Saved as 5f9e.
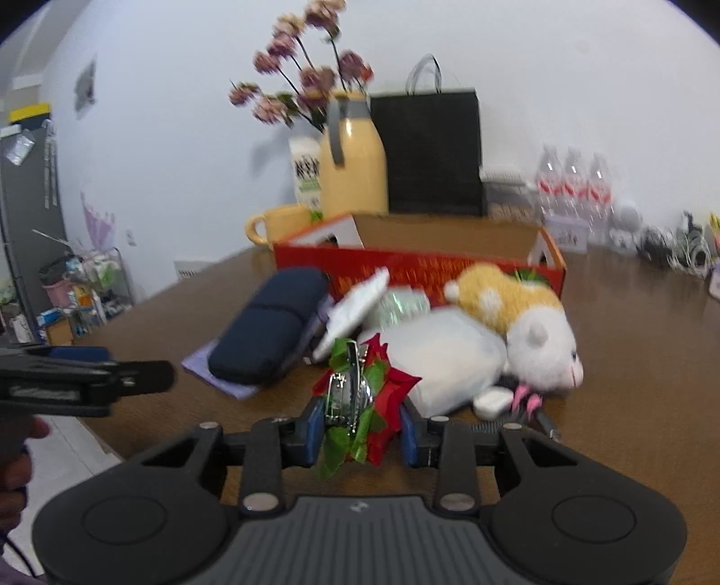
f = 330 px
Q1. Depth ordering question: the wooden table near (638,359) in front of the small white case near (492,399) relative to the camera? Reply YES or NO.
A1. NO

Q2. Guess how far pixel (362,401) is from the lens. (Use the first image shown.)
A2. The camera is 12.2 cm from pixel (362,401).

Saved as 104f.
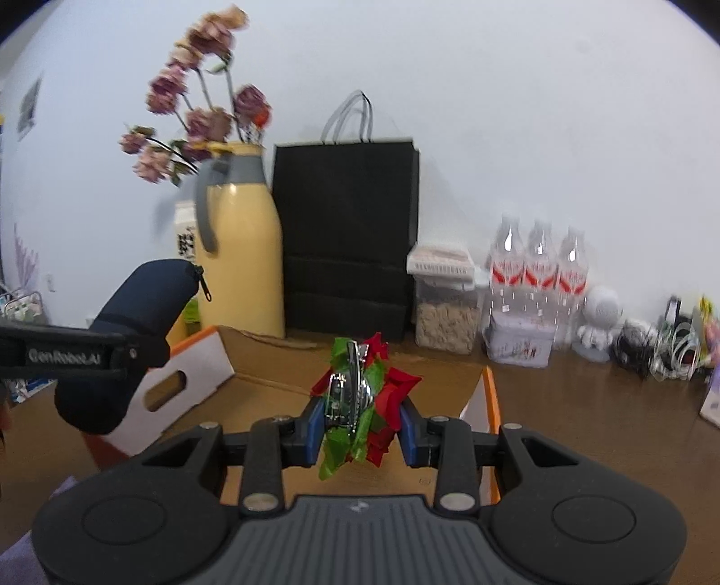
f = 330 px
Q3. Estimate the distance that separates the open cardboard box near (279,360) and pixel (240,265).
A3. Close to 15.4 cm.

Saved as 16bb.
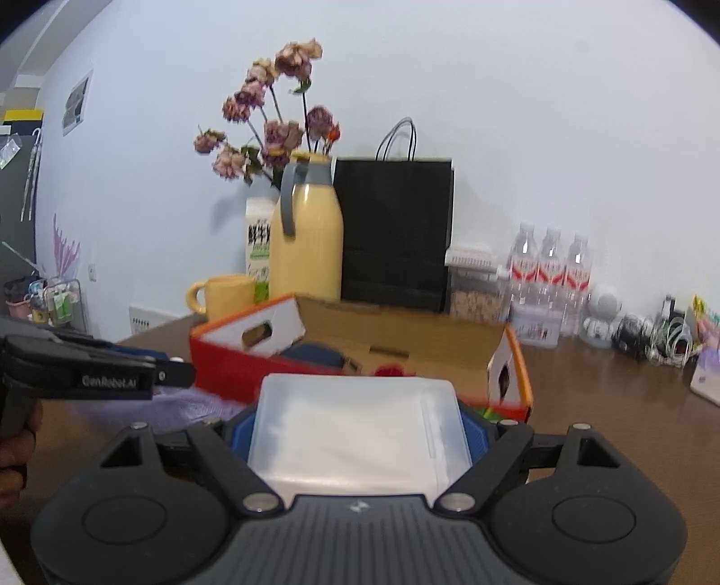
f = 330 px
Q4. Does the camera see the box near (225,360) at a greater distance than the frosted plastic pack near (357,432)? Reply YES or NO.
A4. YES

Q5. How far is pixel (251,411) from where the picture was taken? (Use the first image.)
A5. Depth: 23.7 cm.

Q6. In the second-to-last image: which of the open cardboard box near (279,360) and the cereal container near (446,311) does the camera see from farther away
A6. I'd go with the cereal container.

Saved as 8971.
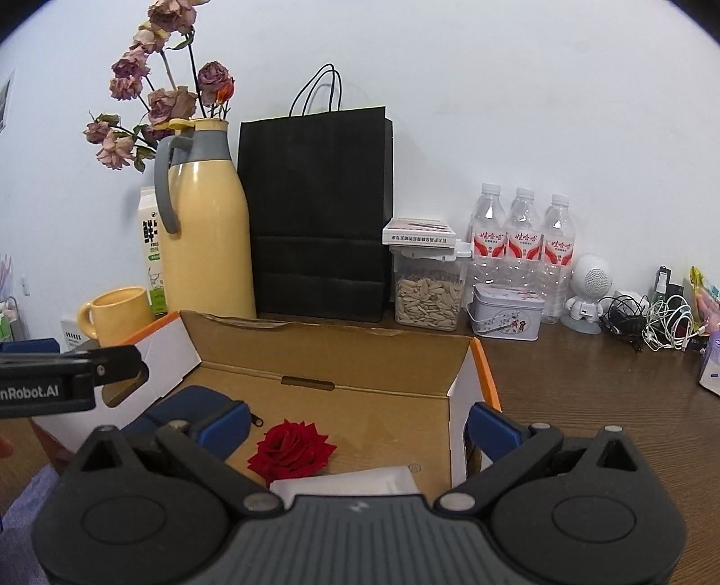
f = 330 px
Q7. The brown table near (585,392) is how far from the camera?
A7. The camera is 33.1 cm from the brown table near (585,392).

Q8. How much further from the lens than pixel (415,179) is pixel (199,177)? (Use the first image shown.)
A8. I'd say 37.4 cm.

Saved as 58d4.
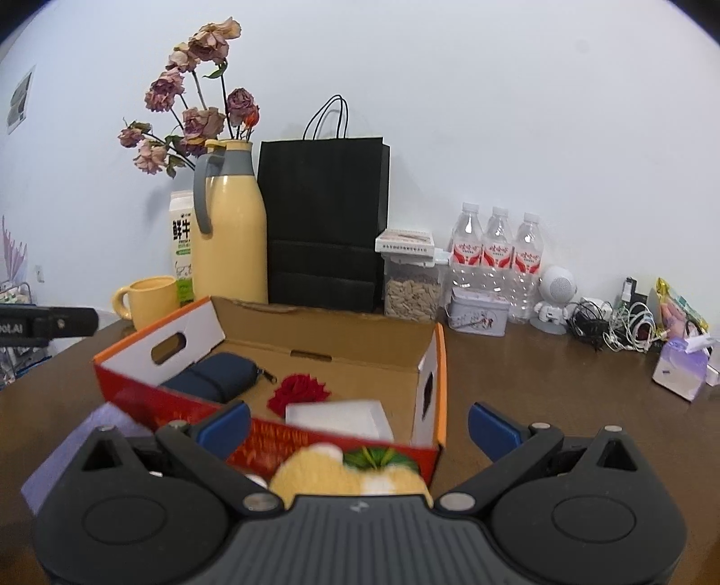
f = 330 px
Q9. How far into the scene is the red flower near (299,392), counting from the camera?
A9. About 32.1 cm from the camera.

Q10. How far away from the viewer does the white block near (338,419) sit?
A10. I'd estimate 26.7 cm.

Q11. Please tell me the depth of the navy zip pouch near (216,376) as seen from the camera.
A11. That's 33.6 cm.

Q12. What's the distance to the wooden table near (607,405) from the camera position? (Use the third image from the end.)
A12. About 35.4 cm from the camera.

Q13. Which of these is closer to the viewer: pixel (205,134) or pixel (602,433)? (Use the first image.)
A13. It's pixel (602,433).

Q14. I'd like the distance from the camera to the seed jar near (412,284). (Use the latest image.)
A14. I'd say 57.8 cm.

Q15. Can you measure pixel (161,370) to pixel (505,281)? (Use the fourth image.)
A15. Looks like 51.1 cm.

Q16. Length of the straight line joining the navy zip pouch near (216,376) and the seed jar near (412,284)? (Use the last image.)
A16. Roughly 36.8 cm.

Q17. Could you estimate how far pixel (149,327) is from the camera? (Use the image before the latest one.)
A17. That's 30.3 cm.

